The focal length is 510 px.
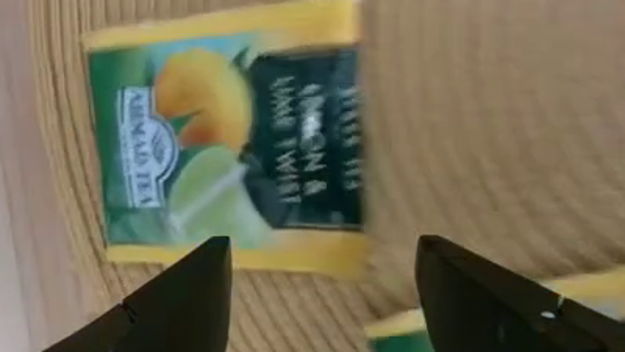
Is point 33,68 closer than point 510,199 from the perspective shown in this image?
No

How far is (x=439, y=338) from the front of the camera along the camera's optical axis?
9.7 centimetres

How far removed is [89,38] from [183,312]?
10.3 cm

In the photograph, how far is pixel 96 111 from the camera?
14.4 centimetres

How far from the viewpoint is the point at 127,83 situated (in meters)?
0.14

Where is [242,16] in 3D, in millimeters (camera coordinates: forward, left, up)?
(128, 18, 40)

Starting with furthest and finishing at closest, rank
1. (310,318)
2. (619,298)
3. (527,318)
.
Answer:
(310,318) > (619,298) > (527,318)

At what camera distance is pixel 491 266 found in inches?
3.52

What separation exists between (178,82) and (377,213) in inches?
2.48

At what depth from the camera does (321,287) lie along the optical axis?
129 mm

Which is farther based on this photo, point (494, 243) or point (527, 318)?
point (494, 243)

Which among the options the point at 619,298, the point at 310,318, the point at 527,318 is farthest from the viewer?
the point at 310,318

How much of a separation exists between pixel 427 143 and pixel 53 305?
0.409 feet

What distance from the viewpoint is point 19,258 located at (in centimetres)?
15.8

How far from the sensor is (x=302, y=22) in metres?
0.12

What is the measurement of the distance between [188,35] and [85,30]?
3.4 cm

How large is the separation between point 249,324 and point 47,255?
7.0cm

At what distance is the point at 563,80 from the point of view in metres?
0.11

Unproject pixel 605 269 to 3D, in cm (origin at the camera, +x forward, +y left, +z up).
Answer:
(10.9, -6.1, -2.0)

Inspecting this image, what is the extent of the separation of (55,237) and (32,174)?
0.02 m

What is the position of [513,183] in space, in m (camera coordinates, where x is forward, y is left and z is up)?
(0.113, -0.044, -0.002)

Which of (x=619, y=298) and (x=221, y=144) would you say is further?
(x=221, y=144)

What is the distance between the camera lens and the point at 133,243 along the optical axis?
0.14 m
